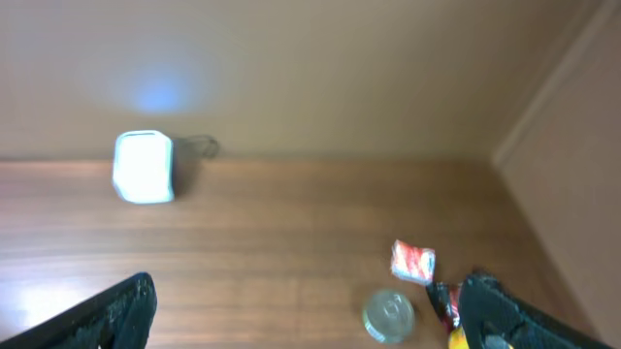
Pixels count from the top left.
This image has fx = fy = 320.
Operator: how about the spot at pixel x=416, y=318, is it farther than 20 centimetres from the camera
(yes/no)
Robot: Yes.
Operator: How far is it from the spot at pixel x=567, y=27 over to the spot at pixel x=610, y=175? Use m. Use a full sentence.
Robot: The real-world distance between the spot at pixel x=567, y=27 and the spot at pixel x=610, y=175 is approximately 0.263 metres.
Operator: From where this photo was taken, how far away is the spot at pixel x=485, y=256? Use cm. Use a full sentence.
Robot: The camera sees the spot at pixel x=485, y=256 at a depth of 59.9 centimetres.
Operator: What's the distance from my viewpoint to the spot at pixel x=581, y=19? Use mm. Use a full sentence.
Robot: Along the camera's viewing axis, the spot at pixel x=581, y=19 is 525 millimetres out.
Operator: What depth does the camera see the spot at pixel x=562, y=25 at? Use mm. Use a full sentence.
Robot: The camera sees the spot at pixel x=562, y=25 at a depth of 560 millimetres.
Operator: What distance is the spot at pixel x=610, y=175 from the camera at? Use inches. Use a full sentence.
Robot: From where the picture was taken, the spot at pixel x=610, y=175 is about 19.7 inches away.
